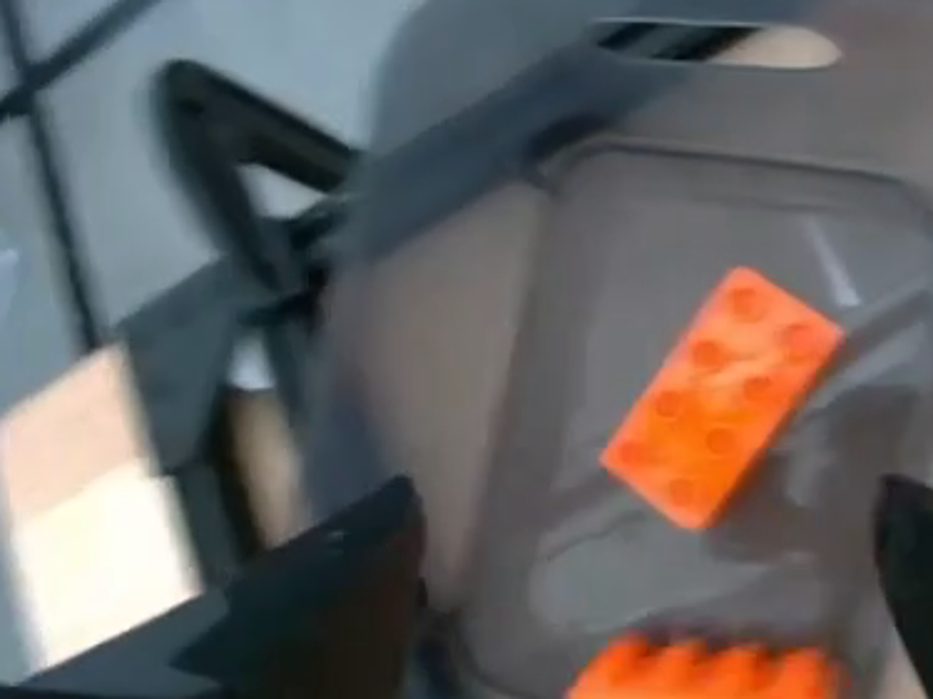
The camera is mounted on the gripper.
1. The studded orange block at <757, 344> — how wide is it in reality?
34 millimetres
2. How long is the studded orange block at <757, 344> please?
64 millimetres
